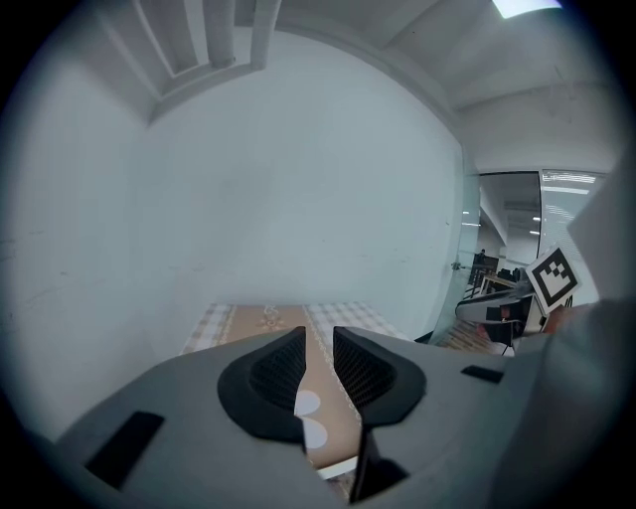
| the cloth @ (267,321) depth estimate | 20.9 inches |
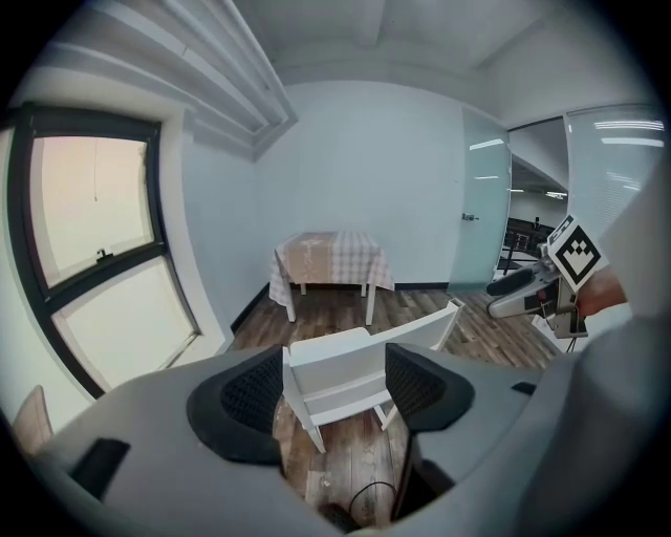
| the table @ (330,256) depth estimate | 45.0 inches |
